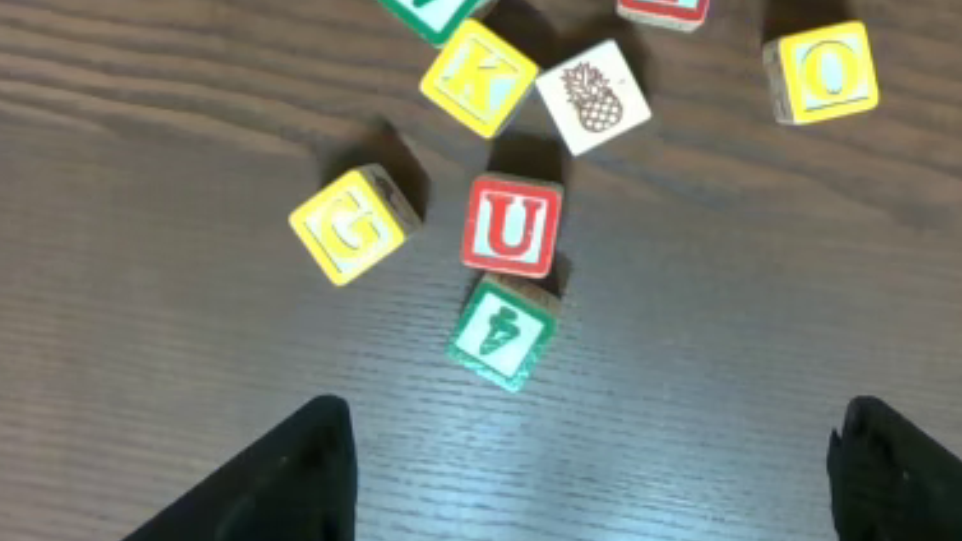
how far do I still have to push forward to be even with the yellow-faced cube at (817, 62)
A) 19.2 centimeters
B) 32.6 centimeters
A) 19.2 centimeters
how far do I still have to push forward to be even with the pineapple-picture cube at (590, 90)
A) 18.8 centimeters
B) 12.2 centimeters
A) 18.8 centimeters
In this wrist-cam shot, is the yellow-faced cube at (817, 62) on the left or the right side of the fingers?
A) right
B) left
A) right
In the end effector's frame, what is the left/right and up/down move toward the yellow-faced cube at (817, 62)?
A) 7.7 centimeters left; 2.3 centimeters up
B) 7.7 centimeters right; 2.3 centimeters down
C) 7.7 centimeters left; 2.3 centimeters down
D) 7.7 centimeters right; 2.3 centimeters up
B) 7.7 centimeters right; 2.3 centimeters down
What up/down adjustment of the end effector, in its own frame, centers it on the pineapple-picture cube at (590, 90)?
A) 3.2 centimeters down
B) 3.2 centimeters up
A) 3.2 centimeters down
